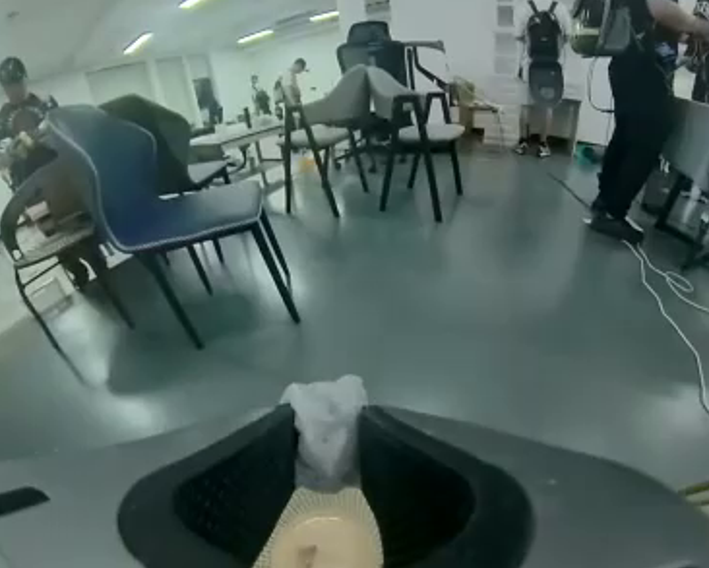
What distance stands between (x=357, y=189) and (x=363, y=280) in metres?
1.08

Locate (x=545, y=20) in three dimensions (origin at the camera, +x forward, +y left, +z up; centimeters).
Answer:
(170.6, -168.8, 218.1)

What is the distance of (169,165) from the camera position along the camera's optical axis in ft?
3.10

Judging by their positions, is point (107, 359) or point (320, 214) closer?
point (107, 359)

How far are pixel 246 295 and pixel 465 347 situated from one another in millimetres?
844

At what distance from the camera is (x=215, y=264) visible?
1.37 m

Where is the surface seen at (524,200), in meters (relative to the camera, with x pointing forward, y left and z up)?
(1.749, -1.117, 0.527)

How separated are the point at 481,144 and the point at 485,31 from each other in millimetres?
1379

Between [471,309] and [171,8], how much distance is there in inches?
217.24

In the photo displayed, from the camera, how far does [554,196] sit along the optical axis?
179.0 cm

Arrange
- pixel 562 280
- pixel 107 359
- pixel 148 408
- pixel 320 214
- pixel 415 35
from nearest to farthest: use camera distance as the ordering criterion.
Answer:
pixel 148 408 < pixel 107 359 < pixel 562 280 < pixel 320 214 < pixel 415 35

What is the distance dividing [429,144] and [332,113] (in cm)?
51.5

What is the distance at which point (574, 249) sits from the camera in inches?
50.45

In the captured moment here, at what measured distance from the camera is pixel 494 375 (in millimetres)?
801

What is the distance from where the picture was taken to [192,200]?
2.818 ft

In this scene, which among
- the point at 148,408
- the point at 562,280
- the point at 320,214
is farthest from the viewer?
the point at 320,214

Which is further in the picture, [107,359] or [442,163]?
[442,163]

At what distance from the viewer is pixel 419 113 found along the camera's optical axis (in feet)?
4.08

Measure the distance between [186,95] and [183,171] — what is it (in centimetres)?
518.7

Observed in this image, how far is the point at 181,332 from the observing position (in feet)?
3.27

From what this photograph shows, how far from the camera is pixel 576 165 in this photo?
2392 millimetres

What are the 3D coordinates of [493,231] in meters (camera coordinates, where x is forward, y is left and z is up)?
(1.449, -0.724, 0.263)
